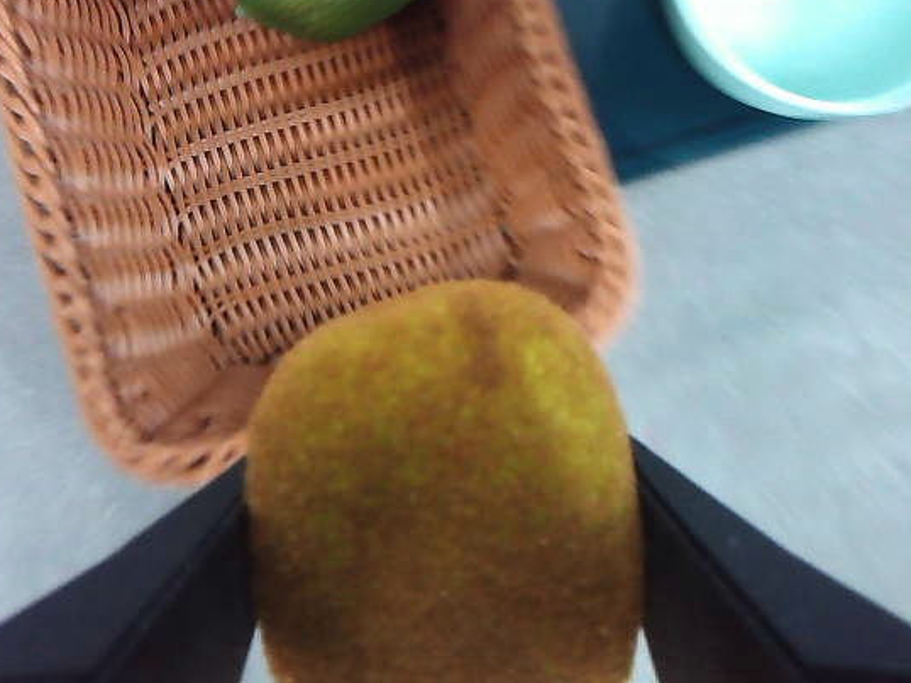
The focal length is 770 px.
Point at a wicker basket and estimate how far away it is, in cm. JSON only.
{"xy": [236, 182], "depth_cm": 32.7}
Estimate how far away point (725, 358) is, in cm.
32.7
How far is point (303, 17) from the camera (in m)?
0.298
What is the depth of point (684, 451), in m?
0.323
